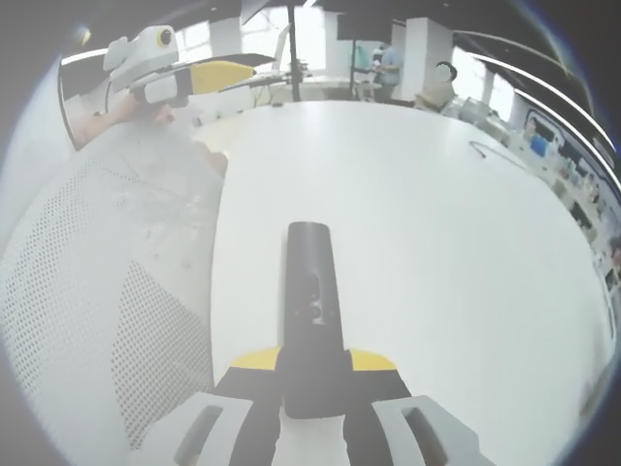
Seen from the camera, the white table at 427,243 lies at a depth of 186 mm.
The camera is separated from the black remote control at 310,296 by 122 mm.
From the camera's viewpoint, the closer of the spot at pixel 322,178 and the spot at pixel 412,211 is the spot at pixel 412,211.
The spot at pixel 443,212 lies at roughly 218 mm from the camera.
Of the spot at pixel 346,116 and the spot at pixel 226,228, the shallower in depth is the spot at pixel 226,228.
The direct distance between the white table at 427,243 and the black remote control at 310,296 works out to 140 mm.
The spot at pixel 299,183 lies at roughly 253 mm from the camera.
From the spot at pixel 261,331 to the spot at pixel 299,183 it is 186 mm.
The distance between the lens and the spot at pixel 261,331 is 138 mm.
